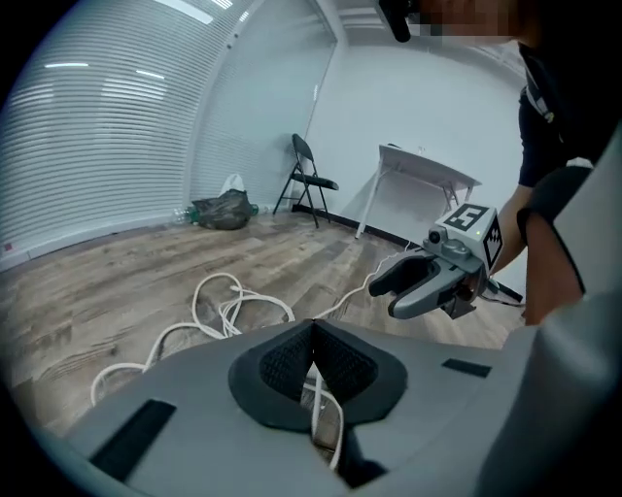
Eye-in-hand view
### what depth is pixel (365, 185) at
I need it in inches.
Depth: 59.1 in.

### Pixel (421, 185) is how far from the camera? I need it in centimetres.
Maybe 125.1 cm.

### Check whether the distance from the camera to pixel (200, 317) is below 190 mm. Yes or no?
No.

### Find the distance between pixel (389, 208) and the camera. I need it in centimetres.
Roughly 145.8 cm from the viewpoint.

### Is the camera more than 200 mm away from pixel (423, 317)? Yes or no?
Yes.

